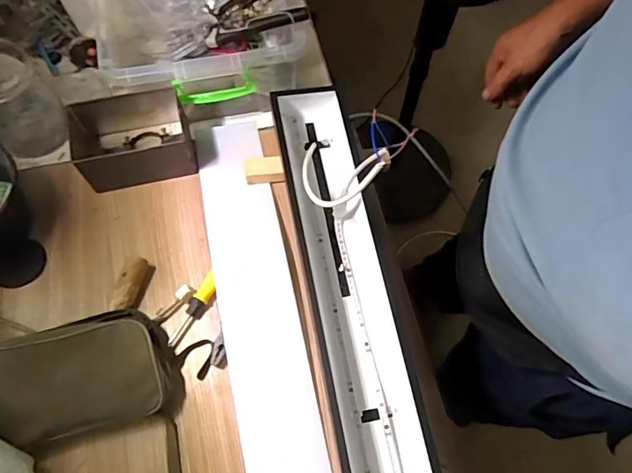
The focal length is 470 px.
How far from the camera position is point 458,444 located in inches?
46.01

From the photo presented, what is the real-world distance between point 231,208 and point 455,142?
1161mm

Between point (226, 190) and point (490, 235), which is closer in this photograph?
point (490, 235)

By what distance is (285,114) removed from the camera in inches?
28.18

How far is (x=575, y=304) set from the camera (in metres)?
0.27

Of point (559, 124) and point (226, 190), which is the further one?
point (226, 190)

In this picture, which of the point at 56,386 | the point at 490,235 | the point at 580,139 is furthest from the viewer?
the point at 56,386

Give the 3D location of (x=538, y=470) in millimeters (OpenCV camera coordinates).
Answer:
(576, 606, 1107)

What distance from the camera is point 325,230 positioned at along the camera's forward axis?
62.9 centimetres

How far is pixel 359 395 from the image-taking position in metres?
0.53

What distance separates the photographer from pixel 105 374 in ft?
1.69

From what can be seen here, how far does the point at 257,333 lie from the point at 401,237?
0.95m

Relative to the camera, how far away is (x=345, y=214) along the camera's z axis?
24.93 inches

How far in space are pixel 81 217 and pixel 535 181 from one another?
583 millimetres

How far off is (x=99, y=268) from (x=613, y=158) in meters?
0.59

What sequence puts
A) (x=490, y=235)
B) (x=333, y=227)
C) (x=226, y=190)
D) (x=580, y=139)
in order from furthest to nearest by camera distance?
(x=226, y=190) → (x=333, y=227) → (x=490, y=235) → (x=580, y=139)

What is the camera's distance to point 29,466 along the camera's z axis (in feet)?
1.59

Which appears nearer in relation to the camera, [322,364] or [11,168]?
[322,364]

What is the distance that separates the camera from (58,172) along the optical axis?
70.0 cm

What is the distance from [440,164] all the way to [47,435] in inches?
56.03

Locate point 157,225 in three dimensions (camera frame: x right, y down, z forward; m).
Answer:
(-0.218, -0.011, 0.672)

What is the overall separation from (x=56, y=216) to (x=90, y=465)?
1.118 feet

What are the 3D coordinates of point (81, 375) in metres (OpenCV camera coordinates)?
(-0.252, 0.152, 0.509)
